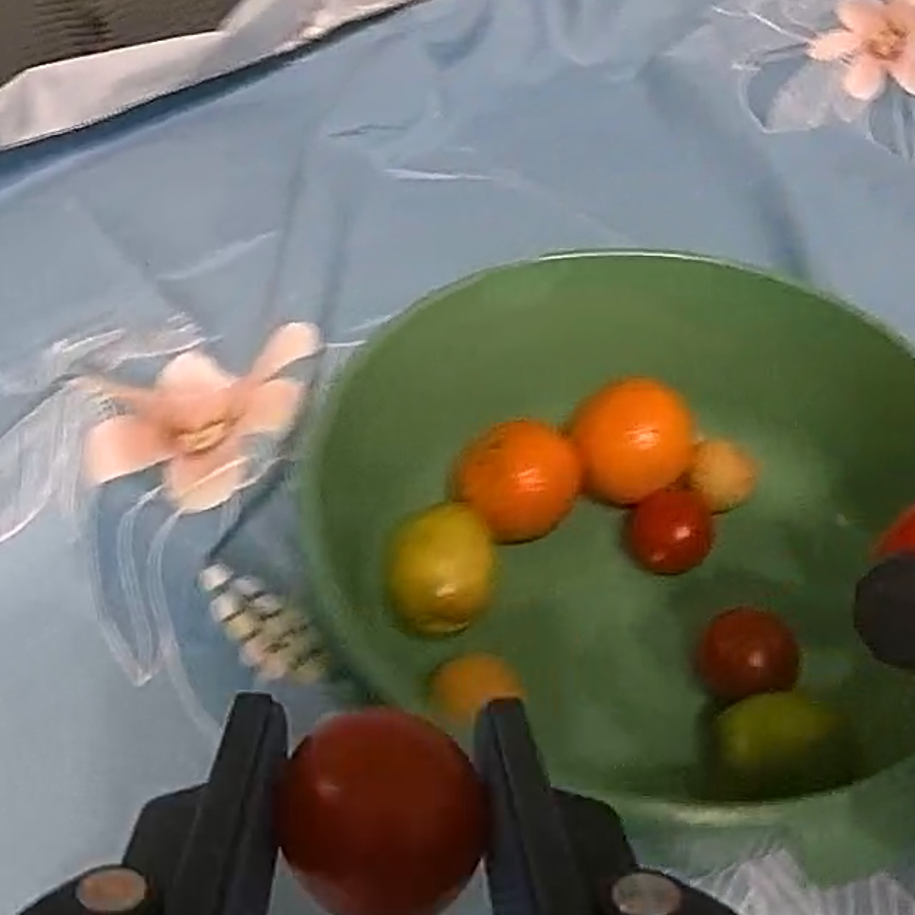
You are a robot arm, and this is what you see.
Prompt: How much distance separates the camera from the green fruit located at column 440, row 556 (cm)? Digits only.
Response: 26.9

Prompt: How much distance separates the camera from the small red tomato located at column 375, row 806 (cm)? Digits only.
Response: 9.8

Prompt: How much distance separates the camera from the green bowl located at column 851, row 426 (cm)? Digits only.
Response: 27.8

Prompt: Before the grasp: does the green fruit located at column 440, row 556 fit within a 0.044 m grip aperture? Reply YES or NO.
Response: YES

